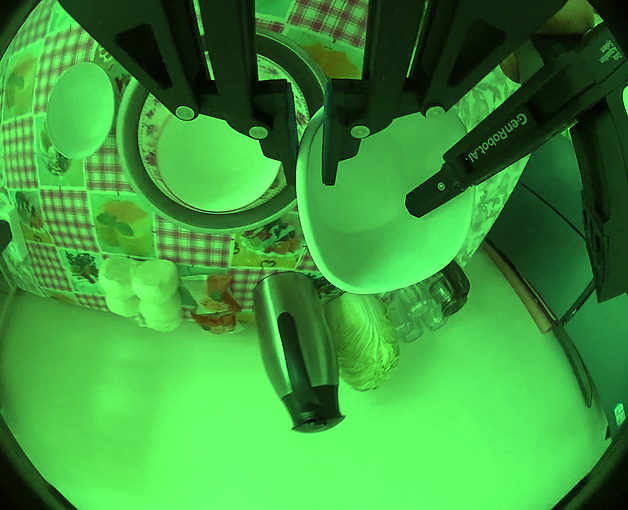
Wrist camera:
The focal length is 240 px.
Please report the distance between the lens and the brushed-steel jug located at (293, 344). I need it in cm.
Roughly 28.3 centimetres
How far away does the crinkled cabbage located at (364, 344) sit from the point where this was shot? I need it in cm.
Roughly 39.0 centimetres
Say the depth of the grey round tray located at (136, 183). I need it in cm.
Roughly 20.7 centimetres
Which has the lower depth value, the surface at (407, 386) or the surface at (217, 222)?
The surface at (217, 222)
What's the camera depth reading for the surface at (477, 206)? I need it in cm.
Roughly 46.5 centimetres
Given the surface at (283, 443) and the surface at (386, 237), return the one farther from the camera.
The surface at (283, 443)
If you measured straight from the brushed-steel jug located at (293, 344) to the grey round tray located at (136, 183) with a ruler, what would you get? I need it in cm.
Roughly 26.9 centimetres
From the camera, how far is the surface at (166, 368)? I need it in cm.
Roughly 38.0 centimetres
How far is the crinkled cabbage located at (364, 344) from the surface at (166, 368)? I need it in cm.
Roughly 40.6 centimetres
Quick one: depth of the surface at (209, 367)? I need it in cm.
Roughly 42.2 centimetres
